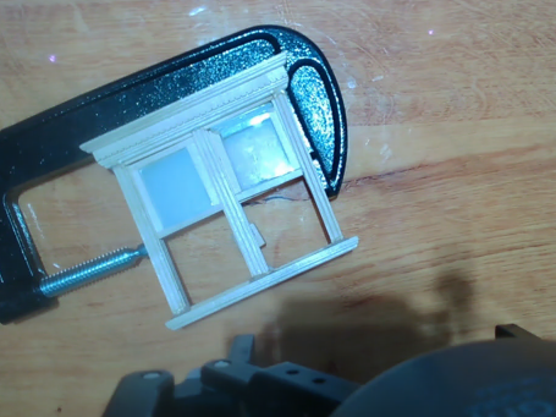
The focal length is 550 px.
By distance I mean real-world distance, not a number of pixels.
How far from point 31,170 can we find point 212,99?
0.147 m

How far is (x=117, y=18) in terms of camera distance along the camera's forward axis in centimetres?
42.3

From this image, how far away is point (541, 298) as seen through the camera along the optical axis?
16.90 inches

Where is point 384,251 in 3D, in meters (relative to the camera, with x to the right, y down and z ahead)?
(0.082, 0.033, 0.428)

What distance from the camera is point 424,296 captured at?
42.9 cm

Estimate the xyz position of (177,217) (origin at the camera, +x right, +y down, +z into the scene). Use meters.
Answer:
(-0.074, 0.006, 0.408)

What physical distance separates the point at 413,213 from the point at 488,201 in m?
0.058

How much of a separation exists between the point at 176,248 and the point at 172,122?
9.7 cm

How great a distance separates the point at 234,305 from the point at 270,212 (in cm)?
7.8

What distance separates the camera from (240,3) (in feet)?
1.388

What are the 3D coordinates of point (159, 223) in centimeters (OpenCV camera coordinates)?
(-8.8, 1.1, 40.8)

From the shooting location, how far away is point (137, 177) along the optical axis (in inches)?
16.02

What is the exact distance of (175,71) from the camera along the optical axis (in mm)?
412

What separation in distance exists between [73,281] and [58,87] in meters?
0.149

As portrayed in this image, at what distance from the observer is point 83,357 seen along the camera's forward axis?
0.430 metres

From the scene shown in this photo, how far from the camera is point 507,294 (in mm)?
429

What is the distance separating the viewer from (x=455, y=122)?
426 mm

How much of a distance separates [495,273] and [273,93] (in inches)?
8.64
